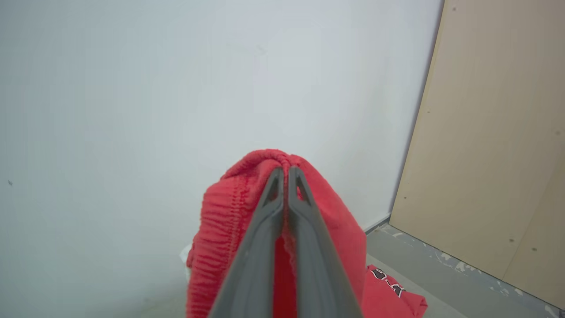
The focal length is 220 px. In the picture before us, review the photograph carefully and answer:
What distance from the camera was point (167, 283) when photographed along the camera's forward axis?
518 mm

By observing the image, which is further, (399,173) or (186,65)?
(399,173)

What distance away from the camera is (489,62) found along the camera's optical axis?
80.8 centimetres

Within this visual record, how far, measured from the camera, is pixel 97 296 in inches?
16.71

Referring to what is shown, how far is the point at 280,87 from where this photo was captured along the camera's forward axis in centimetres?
57.6

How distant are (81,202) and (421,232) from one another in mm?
1405

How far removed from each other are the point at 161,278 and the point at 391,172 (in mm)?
1118

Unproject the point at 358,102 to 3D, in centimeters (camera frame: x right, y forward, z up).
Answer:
(28.4, 80.2, 25.0)

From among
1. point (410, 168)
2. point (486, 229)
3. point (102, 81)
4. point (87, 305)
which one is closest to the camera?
point (102, 81)

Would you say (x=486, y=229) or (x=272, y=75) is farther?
(x=486, y=229)

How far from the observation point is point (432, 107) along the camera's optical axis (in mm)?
1017

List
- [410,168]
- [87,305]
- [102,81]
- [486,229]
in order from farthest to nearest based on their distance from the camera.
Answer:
[410,168]
[486,229]
[87,305]
[102,81]

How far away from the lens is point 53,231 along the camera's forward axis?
0.356 metres

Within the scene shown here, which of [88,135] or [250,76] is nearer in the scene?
[88,135]

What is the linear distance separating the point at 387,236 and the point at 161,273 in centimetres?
111.7

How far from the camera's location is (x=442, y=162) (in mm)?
1021

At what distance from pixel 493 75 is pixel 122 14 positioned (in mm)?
1215

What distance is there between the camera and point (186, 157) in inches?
18.61

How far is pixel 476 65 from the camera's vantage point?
846 mm

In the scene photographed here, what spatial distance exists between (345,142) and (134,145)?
674 mm

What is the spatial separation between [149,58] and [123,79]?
6.0cm

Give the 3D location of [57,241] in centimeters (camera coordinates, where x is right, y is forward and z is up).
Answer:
(-41.2, 36.2, -13.4)

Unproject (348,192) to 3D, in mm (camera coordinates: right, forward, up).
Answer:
(287, 934, -106)
